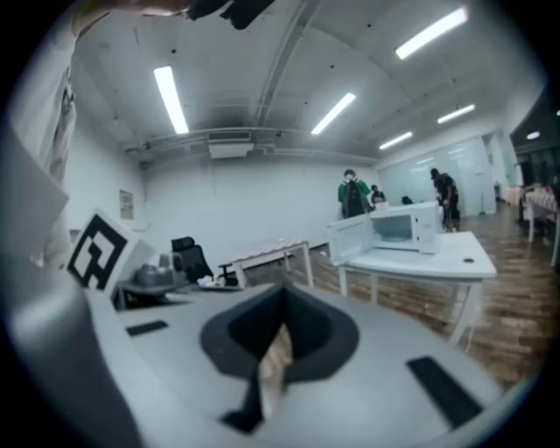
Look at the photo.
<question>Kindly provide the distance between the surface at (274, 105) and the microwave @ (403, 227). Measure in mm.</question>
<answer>3384 mm</answer>
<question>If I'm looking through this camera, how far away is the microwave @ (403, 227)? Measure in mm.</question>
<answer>773 mm</answer>
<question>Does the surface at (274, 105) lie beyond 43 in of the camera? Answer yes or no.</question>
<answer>yes</answer>
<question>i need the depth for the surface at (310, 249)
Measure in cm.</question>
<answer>365.7 cm</answer>
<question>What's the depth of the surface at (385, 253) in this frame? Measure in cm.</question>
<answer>68.1 cm</answer>
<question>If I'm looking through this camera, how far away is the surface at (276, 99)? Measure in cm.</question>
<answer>230.4 cm</answer>
